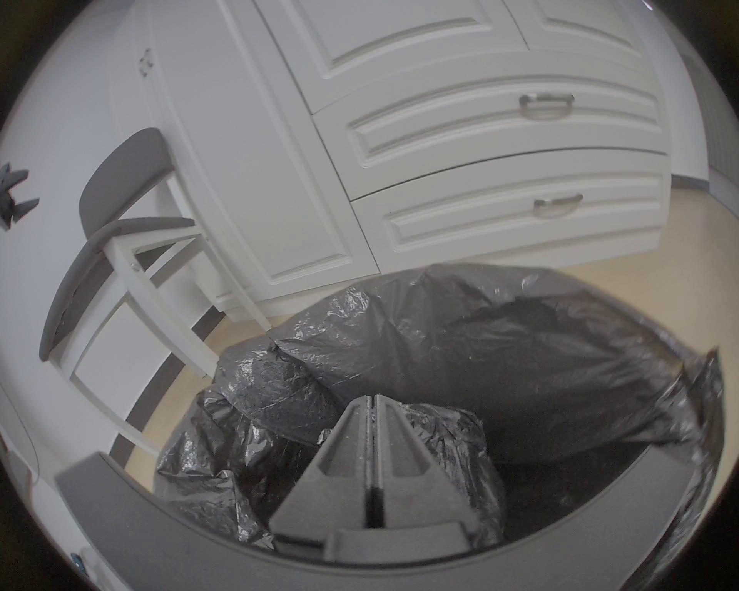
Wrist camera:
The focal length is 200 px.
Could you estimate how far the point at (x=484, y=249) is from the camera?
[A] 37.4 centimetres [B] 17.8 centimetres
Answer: [A] 37.4 centimetres
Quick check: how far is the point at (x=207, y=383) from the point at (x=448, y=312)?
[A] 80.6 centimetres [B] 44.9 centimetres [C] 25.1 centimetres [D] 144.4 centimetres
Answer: [A] 80.6 centimetres
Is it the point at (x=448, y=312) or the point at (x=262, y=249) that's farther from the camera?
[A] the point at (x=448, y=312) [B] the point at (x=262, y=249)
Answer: [B] the point at (x=262, y=249)
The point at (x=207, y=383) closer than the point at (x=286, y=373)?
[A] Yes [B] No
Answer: [B] No
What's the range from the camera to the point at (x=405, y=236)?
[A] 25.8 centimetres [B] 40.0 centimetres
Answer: [B] 40.0 centimetres
